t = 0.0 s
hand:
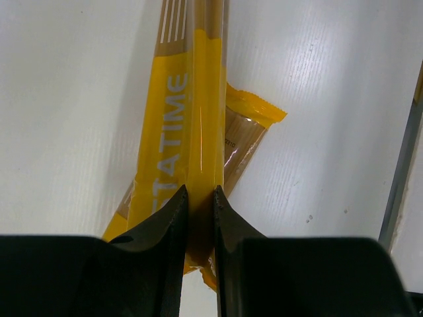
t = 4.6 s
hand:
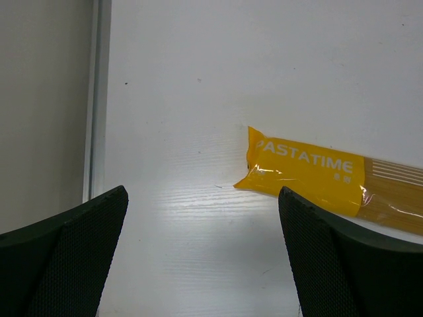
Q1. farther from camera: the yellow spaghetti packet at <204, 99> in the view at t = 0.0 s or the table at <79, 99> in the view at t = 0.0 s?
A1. the table

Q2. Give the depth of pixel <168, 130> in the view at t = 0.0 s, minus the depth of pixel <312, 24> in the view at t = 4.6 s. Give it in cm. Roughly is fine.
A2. -23 centimetres

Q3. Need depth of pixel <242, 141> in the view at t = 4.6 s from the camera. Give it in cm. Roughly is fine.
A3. about 37 centimetres

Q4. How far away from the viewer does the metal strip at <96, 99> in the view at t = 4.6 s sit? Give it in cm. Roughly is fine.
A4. about 43 centimetres

